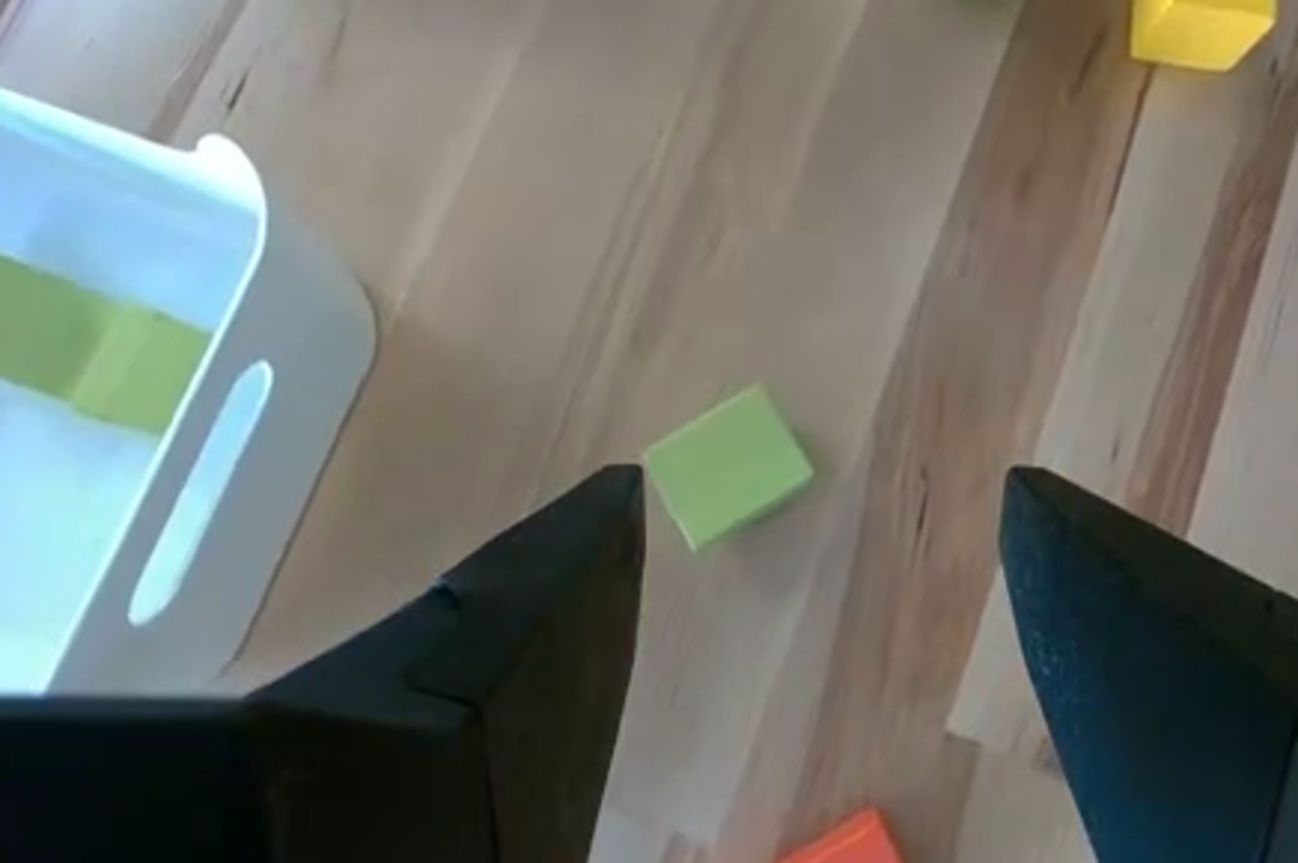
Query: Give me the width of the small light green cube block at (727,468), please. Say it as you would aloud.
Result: four centimetres
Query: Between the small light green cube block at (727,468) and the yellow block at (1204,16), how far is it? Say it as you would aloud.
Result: eighteen centimetres
